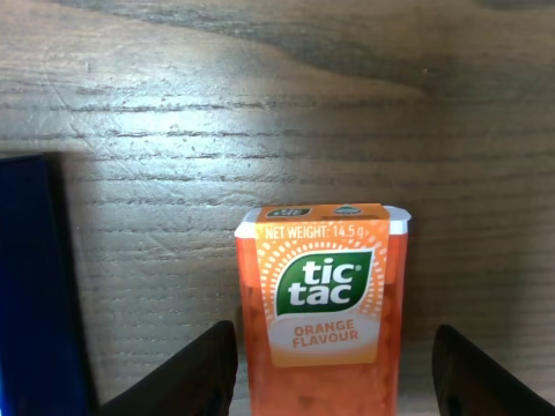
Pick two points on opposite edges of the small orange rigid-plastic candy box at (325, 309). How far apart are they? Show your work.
Physical span ≈ 3.3 cm
Endpoints: (243, 309), (401, 309)
Span in the image = 401 − 243 = 158 px
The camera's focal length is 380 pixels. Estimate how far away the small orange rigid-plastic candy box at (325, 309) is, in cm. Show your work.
Depth = focal length × physical span ÷ span in the image = 380 × 3.3 ÷ 158 = 7.9 cm
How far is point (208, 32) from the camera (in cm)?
8.3
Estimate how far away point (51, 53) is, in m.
0.08
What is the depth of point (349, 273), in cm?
7.4
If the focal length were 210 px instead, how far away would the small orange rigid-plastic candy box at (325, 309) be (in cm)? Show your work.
Depth = focal length × physical span ÷ span in the image = 210 × 3.3 ÷ 158 = 4.4 cm
